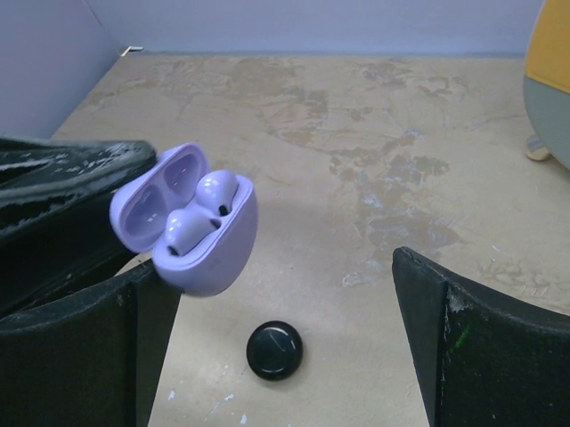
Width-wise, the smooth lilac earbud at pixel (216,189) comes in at 1.3 centimeters.
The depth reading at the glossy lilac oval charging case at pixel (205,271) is 11.3 centimeters.
